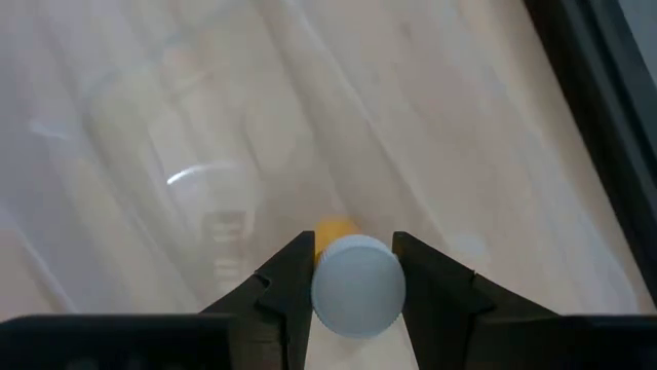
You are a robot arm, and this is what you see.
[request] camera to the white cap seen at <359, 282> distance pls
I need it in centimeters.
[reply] around 9 centimeters
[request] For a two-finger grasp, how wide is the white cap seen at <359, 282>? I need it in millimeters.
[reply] around 24 millimeters
